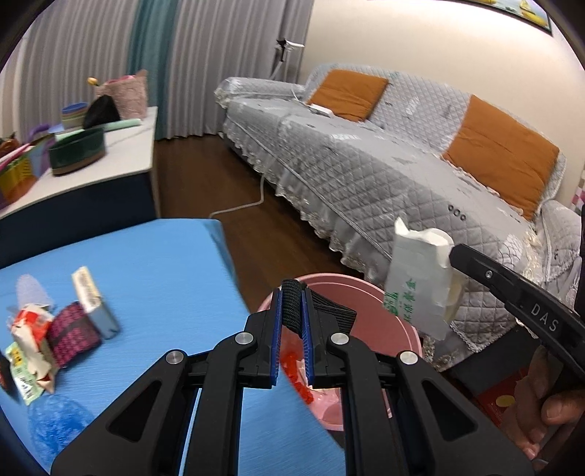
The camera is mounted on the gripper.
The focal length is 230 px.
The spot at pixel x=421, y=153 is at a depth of 76.3 cm.
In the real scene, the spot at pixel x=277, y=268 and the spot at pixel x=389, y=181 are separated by 45.2 cm, point to point.
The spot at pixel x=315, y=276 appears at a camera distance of 35.6 cm.
